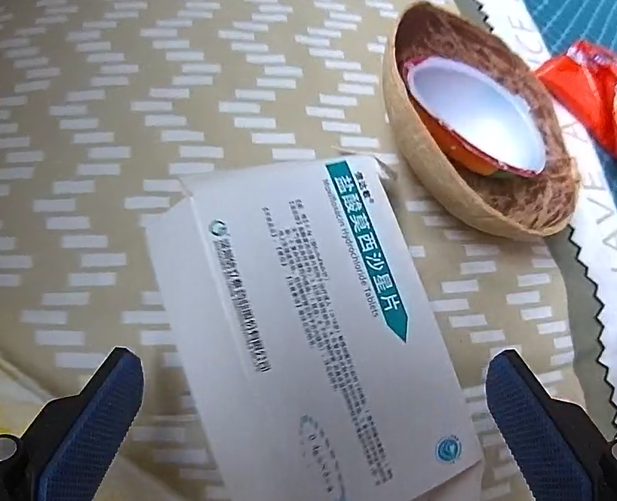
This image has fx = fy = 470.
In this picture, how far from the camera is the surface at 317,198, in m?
0.14
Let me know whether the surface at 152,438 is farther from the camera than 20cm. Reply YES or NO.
NO
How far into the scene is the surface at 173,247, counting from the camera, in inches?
5
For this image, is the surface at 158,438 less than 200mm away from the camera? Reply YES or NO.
YES
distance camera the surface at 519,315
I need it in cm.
17
